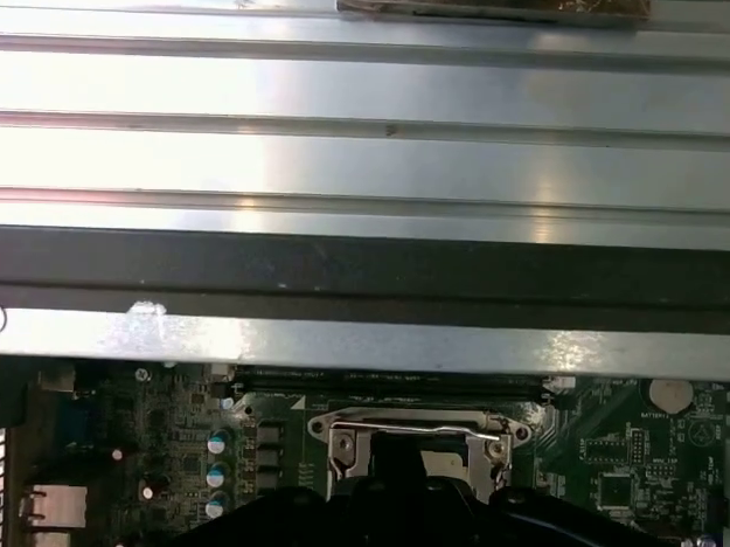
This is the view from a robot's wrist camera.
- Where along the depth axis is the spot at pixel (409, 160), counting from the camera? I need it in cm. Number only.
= 23.9
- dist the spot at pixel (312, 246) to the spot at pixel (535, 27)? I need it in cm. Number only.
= 23.8
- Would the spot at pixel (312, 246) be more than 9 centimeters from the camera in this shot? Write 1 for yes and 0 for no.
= 0
